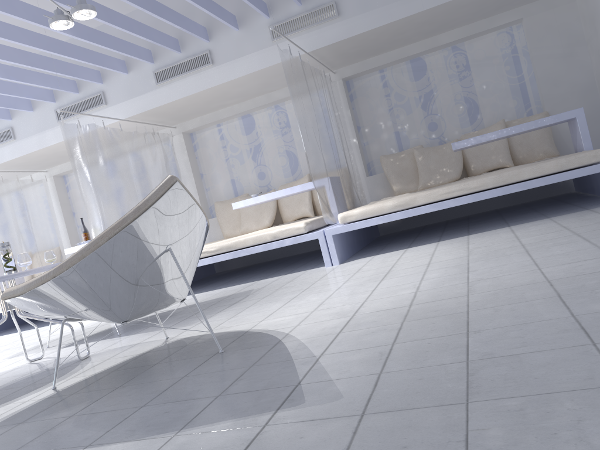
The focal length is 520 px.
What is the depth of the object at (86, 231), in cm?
617.6
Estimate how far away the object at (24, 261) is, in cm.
265.1
